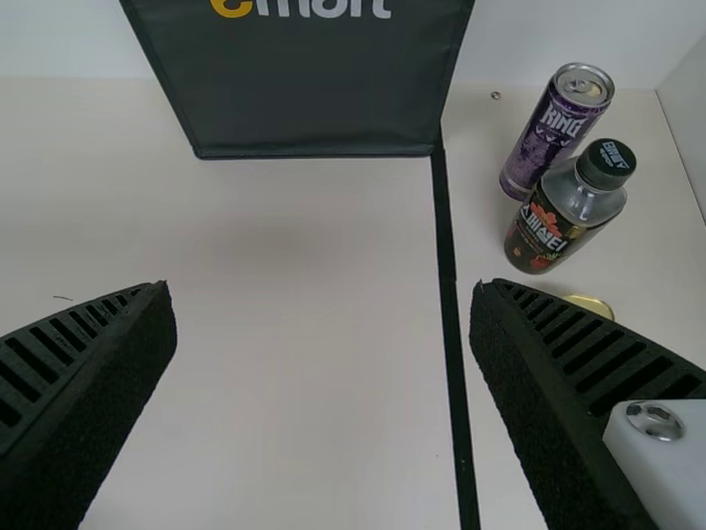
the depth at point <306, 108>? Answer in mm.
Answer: 468 mm.
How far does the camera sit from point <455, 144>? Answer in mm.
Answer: 548 mm.
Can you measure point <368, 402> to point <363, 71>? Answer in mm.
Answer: 322 mm.
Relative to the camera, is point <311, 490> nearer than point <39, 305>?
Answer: Yes.
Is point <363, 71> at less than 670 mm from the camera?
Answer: Yes.
